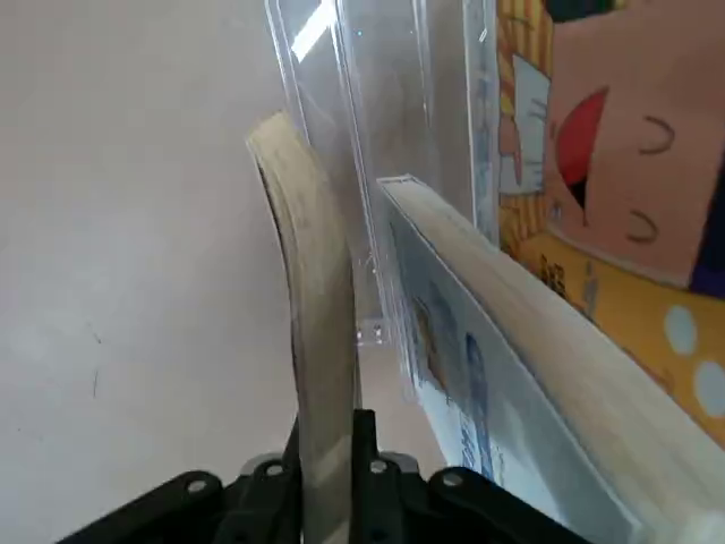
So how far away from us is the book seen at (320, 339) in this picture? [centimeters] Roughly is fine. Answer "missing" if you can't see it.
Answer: 12
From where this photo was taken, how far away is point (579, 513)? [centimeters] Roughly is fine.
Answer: 10
